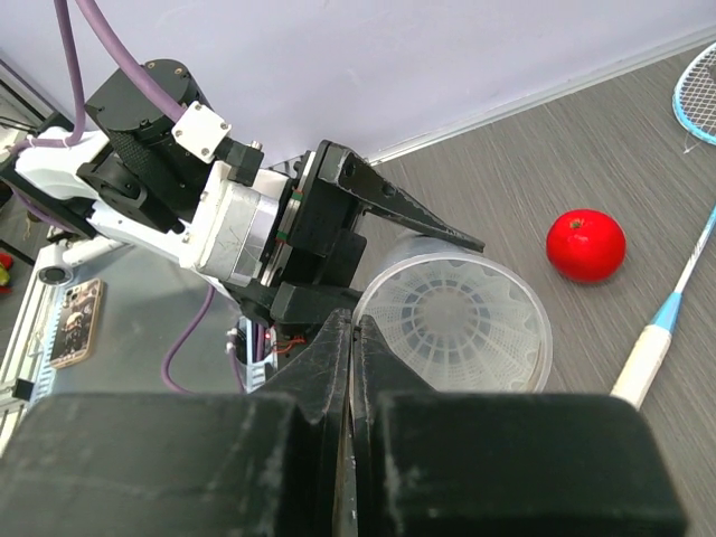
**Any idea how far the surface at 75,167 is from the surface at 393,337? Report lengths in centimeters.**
35.2 cm

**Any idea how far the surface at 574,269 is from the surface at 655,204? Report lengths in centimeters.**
15.1 cm

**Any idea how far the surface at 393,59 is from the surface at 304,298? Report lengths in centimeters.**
51.8 cm

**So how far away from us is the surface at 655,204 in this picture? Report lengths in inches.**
19.9 in

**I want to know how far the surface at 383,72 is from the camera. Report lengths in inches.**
25.7 in

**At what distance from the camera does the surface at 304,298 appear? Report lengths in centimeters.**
23.8 cm

